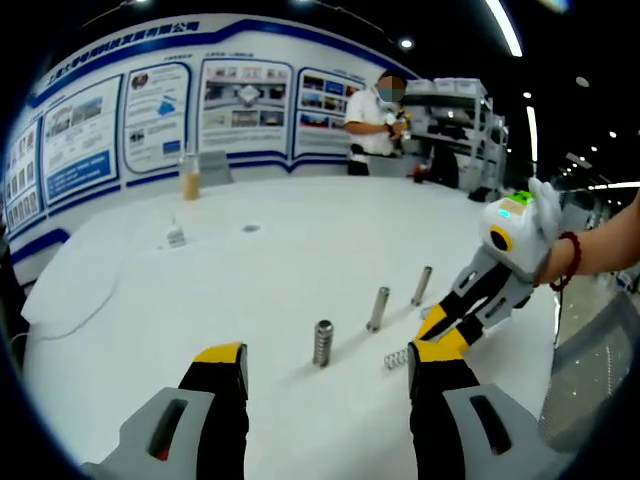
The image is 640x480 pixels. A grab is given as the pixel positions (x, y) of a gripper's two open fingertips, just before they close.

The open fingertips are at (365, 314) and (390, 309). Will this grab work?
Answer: Yes

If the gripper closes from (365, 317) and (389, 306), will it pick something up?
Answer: Yes

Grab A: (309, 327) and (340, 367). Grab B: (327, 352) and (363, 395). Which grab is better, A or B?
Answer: A

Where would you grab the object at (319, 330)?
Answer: [[301, 345], [343, 349]]

